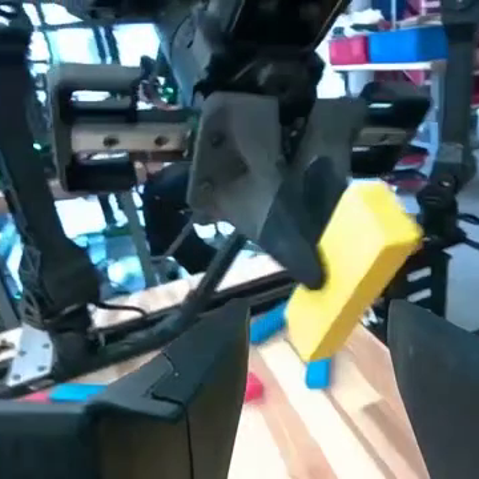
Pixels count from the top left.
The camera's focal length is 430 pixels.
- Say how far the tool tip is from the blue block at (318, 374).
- About 16 in from the blue block at (318, 374).
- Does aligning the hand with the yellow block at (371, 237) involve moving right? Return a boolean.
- True
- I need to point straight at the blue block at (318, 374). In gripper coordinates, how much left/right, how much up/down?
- Move the gripper 1 in right and 10 in down.
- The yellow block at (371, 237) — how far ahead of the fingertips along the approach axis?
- 1 in more.
